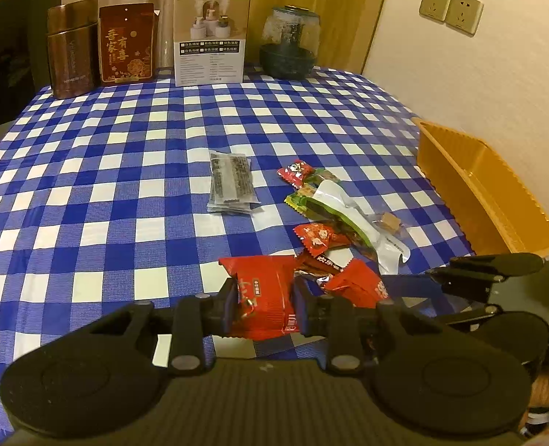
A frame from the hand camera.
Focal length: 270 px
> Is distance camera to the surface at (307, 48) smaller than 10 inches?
Nope.
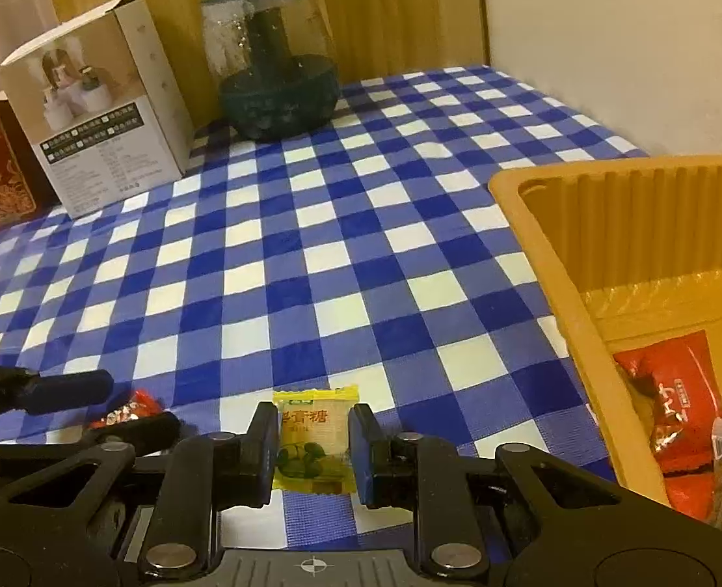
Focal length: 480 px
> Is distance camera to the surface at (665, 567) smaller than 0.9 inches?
Nope.
